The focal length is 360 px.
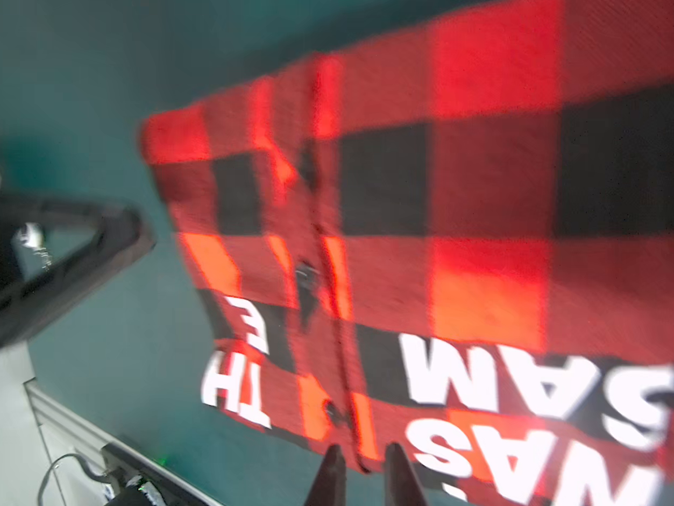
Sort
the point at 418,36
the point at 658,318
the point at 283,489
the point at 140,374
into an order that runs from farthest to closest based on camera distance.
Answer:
the point at 140,374 → the point at 283,489 → the point at 418,36 → the point at 658,318

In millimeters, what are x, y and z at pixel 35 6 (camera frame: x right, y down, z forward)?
(-247, -190, 315)

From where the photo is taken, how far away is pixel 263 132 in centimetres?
17.6

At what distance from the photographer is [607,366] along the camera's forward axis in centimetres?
12.1

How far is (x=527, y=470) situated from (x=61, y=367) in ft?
1.938

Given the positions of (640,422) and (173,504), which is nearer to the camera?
(640,422)

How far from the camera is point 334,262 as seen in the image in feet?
0.552

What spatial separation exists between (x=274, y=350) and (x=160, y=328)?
18.5cm

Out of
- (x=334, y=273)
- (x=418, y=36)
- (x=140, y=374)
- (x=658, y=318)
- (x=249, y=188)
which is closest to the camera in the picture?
(x=658, y=318)

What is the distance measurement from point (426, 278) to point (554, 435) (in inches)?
3.07

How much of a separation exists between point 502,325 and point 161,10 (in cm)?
27.0

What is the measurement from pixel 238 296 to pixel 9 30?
34.3cm

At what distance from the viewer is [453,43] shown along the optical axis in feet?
0.415

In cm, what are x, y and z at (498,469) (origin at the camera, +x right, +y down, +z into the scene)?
(7.2, 9.0, 15.5)

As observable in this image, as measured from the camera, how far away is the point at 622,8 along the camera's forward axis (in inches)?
4.12

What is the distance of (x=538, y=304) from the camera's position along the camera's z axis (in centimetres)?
12.5

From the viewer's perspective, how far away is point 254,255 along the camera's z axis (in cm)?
20.2

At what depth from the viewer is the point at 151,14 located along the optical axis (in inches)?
9.78

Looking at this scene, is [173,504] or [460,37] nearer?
[460,37]

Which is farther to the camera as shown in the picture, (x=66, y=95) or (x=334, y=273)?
(x=66, y=95)

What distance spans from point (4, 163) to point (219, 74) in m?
0.364

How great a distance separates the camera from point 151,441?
0.426m

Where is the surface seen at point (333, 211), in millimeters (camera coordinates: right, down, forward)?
(-1, -17, 162)
